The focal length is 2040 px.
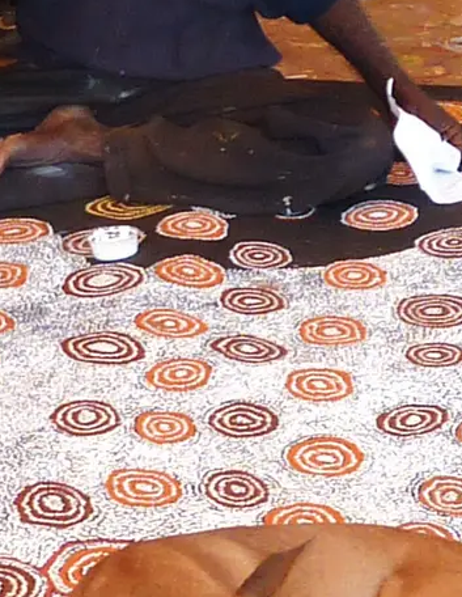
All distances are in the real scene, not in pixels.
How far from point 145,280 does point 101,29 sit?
601mm

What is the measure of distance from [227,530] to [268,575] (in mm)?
246

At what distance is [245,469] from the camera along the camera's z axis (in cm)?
280

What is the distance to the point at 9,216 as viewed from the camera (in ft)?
12.1

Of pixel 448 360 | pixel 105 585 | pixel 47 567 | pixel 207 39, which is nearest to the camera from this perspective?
pixel 105 585

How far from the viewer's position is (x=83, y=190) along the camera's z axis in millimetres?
3741

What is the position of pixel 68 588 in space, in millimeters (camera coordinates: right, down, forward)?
(-200, 357, 2546)

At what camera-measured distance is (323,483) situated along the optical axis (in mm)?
2759

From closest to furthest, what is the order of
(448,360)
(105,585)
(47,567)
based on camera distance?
(105,585) < (47,567) < (448,360)

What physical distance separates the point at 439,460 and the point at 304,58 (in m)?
1.91

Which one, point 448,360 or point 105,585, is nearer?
point 105,585

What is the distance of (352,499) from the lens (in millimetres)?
2715

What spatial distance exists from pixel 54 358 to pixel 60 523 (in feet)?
1.67

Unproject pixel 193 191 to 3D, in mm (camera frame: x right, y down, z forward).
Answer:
(-69, -192, 3677)

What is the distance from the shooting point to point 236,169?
3634 millimetres

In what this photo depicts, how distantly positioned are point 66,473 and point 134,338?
0.45m

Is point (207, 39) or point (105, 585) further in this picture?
point (207, 39)

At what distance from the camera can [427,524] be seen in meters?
2.65

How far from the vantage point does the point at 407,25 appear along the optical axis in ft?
15.5

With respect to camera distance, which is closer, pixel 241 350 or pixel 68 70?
pixel 241 350

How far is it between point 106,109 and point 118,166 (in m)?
0.18

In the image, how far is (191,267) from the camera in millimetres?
3460

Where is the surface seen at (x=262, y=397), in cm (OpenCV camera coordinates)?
(5, 15, 301)
